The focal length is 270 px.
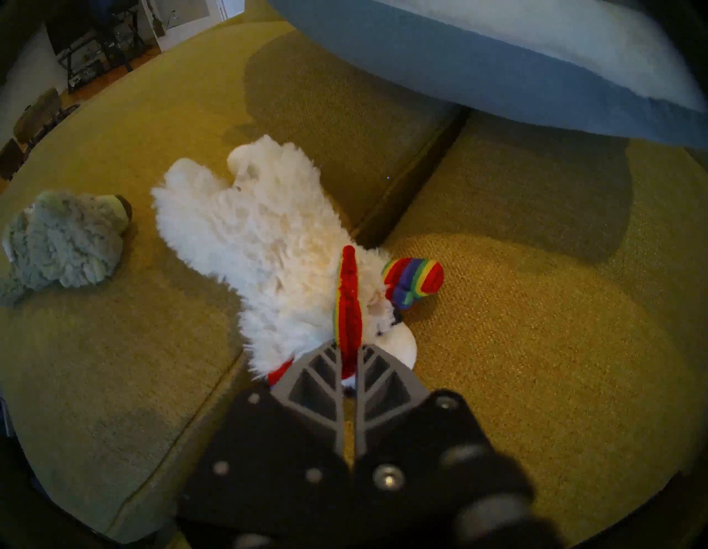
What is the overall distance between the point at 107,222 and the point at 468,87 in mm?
219

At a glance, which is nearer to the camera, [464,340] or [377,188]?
[464,340]

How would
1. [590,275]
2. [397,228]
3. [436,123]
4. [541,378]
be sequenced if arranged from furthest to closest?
1. [436,123]
2. [397,228]
3. [590,275]
4. [541,378]

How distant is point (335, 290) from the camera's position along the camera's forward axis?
119 mm

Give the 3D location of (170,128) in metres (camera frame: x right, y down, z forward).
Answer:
(-0.169, -0.136, 0.227)

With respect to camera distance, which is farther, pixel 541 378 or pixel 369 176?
pixel 369 176

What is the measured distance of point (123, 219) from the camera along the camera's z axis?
0.151 meters

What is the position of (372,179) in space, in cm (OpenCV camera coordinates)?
(1.9, -7.5, 21.6)

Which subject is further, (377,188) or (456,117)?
(456,117)

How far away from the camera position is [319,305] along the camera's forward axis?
0.387 feet

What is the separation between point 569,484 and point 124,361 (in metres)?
0.238

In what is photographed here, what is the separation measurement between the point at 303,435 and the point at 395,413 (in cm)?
2.5

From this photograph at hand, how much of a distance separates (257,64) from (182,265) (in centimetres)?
26.0

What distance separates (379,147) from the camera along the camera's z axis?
0.223 metres

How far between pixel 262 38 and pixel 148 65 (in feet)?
0.728

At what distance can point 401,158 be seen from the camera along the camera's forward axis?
0.231m

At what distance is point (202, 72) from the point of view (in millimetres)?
287

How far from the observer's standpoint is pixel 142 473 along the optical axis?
0.125 m

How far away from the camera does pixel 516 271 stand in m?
0.143

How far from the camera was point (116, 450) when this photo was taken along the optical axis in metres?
0.122

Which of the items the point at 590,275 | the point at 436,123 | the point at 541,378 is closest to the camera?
the point at 541,378

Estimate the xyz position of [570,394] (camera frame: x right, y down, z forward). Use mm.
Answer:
(106, 58, 110)

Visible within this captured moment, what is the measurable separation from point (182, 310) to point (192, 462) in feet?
0.314
